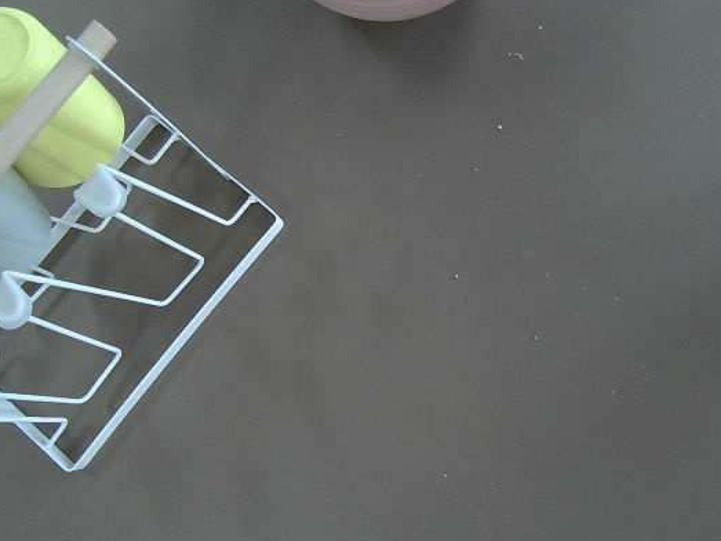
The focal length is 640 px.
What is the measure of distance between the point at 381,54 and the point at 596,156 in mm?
172

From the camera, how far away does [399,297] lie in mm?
443

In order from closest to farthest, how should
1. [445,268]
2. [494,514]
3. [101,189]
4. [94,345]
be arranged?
1. [101,189]
2. [494,514]
3. [445,268]
4. [94,345]

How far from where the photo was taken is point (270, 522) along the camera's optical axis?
1.403ft

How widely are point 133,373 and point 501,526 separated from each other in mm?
276

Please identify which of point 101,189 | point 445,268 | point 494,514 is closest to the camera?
point 101,189

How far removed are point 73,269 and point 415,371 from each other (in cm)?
26.7

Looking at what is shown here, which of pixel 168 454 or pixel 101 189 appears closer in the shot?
pixel 101 189

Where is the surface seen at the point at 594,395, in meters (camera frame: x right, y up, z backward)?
(0.152, -0.081, -0.408)

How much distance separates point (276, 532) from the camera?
0.426 m

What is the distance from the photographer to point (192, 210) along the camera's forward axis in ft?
1.488

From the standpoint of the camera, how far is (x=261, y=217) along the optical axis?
470 millimetres

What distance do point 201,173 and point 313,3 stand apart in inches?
6.10

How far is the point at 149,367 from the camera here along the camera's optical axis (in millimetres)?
463

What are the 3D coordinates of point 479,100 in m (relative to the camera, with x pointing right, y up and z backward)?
(0.085, 0.121, -0.461)

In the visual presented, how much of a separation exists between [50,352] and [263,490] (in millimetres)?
191

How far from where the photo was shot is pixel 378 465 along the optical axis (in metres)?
0.423

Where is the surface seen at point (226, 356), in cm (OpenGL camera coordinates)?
(-9.5, -6.1, -45.5)

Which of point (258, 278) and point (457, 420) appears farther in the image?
point (258, 278)

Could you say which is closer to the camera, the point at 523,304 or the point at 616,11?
the point at 523,304

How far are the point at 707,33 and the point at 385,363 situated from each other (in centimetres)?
31.9

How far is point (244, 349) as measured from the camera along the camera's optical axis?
17.88 inches

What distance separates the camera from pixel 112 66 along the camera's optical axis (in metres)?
0.518
